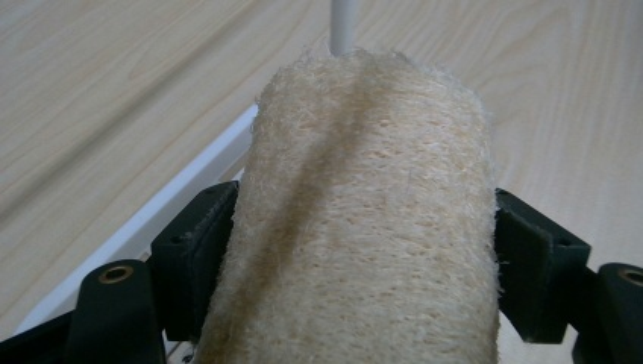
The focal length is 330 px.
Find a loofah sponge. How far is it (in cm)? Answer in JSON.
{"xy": [358, 284], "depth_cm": 5.5}
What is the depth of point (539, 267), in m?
0.07
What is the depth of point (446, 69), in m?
0.18
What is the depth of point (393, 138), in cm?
6.5
